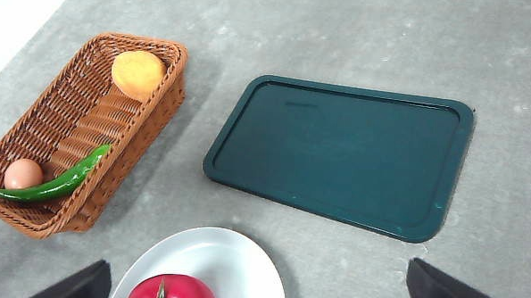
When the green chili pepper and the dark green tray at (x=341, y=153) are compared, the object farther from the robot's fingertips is the green chili pepper.
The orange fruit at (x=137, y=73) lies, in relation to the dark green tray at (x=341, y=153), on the left side of it in the image.
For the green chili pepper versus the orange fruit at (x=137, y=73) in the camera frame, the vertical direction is down.
